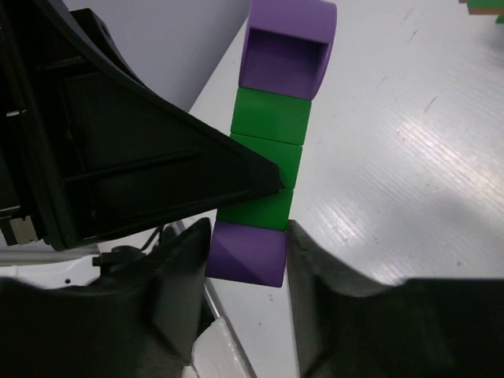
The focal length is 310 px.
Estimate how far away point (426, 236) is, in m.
0.296
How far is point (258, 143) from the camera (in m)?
0.131
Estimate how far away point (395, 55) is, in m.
0.348
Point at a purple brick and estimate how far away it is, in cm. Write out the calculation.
Position in the image: (247, 253)
Opposite edges: (243, 282), (252, 227)
Span in the image = sqrt((252 - 243)^2 + (282 - 227)^2) = 56 px
Physical span ≈ 2.4 cm
Distance = focal length * physical span / span in the image = 310 * 2.4 / 56 = 13.3 cm
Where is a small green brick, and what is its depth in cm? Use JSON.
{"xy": [286, 155], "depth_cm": 13.3}
